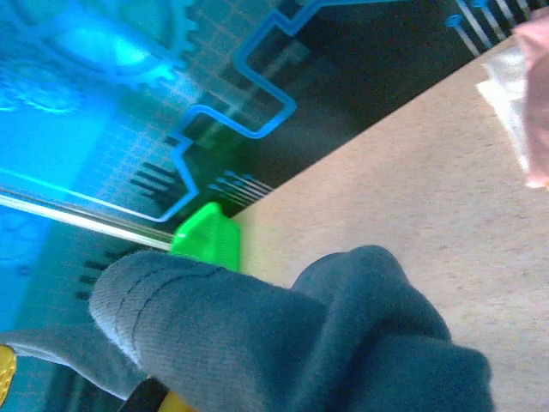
Okay, the spot at pixel (152, 231) versus the spot at pixel (251, 242): which one's closer to the camera? The spot at pixel (251, 242) is closer to the camera.
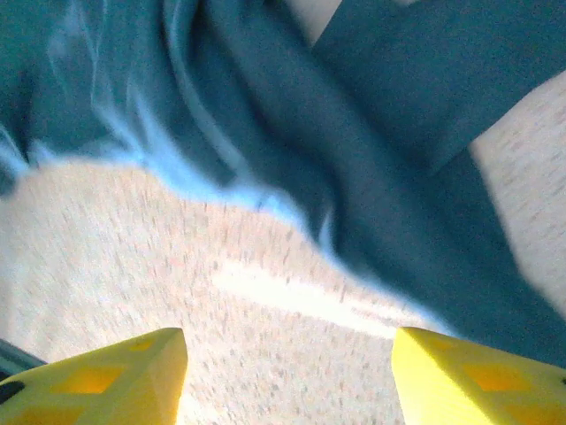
Okay, the spot at pixel (227, 303) versus the spot at pixel (313, 41): which one's closer to the camera? The spot at pixel (313, 41) is closer to the camera.
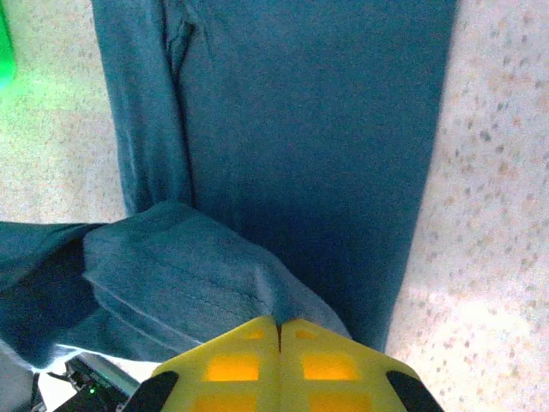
Okay, the spot at pixel (381, 295) versus the spot at pixel (376, 87): which one's closer to the camera? The spot at pixel (376, 87) is closer to the camera.
